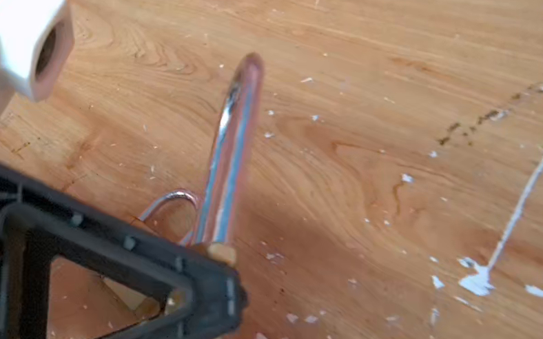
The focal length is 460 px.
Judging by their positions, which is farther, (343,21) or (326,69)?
(343,21)

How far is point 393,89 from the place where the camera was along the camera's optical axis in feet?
1.01

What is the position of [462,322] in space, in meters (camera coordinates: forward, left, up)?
(0.218, -0.073, -0.060)

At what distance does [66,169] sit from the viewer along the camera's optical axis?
312 mm

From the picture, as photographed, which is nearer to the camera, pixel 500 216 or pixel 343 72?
pixel 500 216

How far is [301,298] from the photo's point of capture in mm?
231

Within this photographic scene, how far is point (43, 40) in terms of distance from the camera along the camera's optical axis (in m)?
0.15

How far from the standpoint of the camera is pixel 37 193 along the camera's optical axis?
0.350 feet

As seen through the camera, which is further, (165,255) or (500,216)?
(500,216)

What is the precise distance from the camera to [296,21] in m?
0.37

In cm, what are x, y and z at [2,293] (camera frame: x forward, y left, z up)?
(9.8, 6.5, -2.8)

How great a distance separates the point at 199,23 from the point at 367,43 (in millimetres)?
133

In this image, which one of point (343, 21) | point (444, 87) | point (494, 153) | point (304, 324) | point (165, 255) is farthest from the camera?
point (343, 21)

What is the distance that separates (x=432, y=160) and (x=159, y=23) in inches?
9.72

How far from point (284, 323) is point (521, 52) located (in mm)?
191

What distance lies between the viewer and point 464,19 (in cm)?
33.3

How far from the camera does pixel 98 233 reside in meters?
0.11

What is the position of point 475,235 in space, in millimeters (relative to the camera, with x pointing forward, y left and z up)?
(242, -84, -29)

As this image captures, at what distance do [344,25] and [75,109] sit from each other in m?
0.20

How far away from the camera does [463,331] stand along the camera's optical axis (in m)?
0.22

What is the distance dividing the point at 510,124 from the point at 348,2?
5.51 inches

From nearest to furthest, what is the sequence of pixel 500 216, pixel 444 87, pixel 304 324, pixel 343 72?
pixel 304 324 → pixel 500 216 → pixel 444 87 → pixel 343 72
